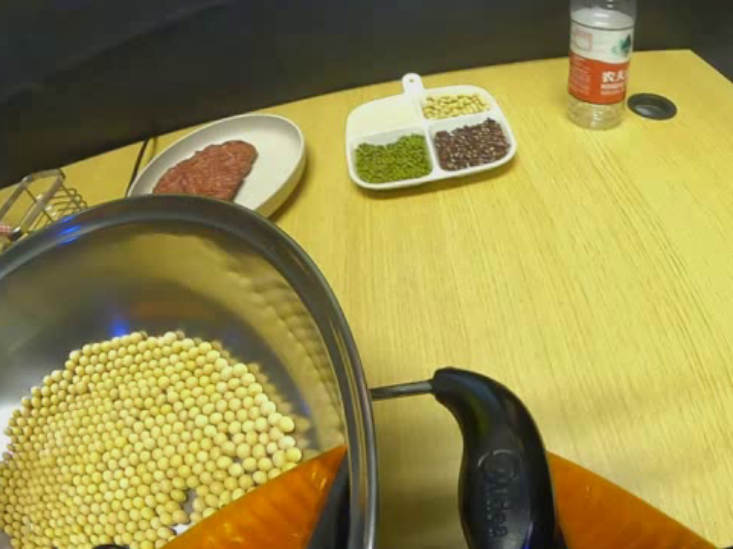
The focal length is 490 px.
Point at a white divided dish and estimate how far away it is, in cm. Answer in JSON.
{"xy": [392, 116], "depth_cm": 49.5}
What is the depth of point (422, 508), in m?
0.240
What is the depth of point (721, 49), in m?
0.551
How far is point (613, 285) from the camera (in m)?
0.332
